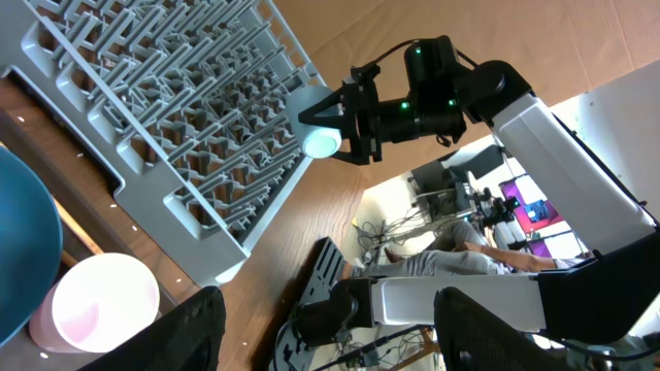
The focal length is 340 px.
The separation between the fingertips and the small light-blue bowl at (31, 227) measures 32.1 cm.
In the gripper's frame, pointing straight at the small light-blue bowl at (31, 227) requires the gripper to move down.
